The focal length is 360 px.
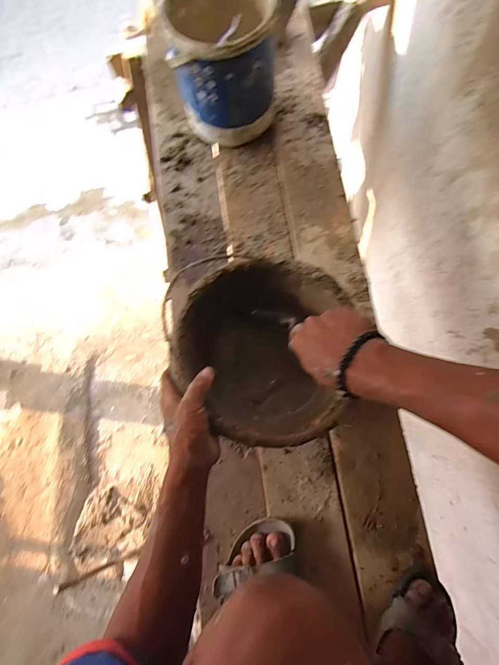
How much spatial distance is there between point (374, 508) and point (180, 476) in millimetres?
329

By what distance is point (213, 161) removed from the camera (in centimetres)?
73.3

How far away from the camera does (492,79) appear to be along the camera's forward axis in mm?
663

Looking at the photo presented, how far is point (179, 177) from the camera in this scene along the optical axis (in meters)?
0.715

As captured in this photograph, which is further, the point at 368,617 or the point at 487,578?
the point at 487,578

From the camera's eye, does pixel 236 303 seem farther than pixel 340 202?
No

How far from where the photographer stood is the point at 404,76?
0.950 metres

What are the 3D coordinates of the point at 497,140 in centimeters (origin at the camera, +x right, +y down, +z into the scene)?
(46.1, -35.4, 67.7)

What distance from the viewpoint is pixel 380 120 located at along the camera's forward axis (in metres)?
1.131

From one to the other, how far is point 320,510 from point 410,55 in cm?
106.8

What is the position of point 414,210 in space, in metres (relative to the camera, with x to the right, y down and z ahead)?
(0.461, -0.339, 1.014)

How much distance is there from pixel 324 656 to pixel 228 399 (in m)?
0.377

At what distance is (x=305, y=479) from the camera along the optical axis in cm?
56.1

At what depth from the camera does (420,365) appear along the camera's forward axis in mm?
282

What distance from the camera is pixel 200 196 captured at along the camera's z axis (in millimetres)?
709

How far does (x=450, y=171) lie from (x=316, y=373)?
0.734 metres

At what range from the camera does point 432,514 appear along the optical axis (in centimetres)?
116.3

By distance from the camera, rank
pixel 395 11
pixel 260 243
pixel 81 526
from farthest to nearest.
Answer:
pixel 81 526 > pixel 395 11 > pixel 260 243

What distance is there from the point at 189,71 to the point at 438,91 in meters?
0.573

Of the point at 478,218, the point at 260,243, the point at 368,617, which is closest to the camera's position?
the point at 368,617

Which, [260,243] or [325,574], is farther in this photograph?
[260,243]

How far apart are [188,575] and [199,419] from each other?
0.164 metres

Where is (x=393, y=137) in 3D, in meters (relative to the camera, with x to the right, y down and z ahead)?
(0.417, -0.560, 1.064)
